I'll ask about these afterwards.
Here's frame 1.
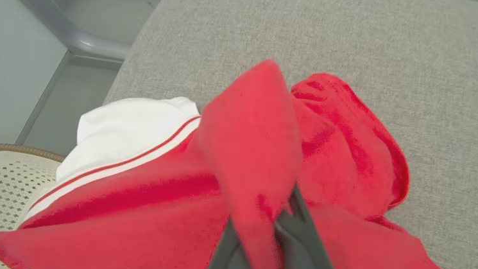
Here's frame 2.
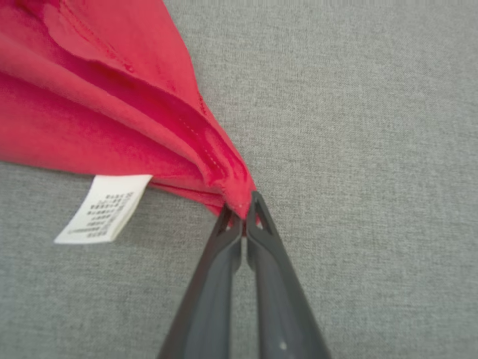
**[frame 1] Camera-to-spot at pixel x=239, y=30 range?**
29.1 cm

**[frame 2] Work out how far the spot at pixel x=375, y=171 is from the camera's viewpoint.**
13.6 cm

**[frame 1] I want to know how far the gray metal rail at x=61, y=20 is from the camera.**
62.8 cm

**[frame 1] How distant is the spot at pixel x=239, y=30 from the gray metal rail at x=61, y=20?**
49.1 cm

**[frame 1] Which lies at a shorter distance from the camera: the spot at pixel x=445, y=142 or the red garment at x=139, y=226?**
the red garment at x=139, y=226

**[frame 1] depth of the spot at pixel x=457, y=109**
22.9 cm

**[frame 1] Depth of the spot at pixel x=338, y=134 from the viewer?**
19.2 cm

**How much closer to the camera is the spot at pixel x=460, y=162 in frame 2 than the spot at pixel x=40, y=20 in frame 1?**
46.1 cm

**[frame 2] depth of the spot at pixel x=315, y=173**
13.1 cm

